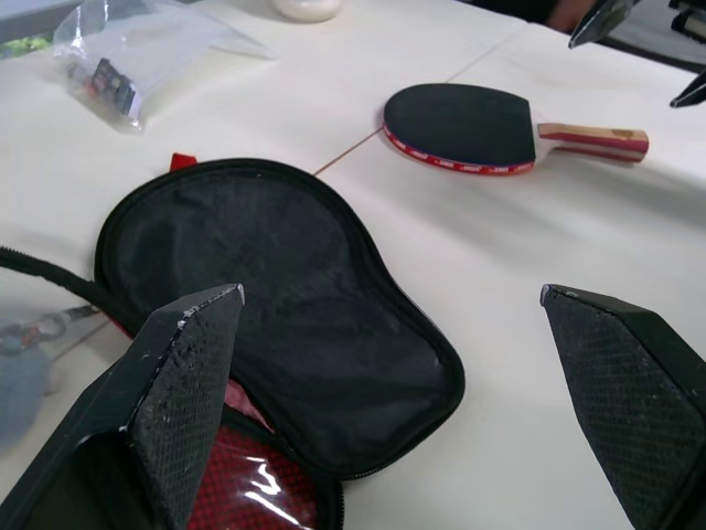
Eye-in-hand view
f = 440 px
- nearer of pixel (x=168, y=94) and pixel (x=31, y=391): pixel (x=31, y=391)
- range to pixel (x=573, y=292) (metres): 0.091
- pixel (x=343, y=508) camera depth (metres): 0.199
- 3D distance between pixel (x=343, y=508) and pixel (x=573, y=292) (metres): 0.159
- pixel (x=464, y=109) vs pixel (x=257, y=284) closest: pixel (x=257, y=284)
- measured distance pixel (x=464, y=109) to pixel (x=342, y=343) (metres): 0.296
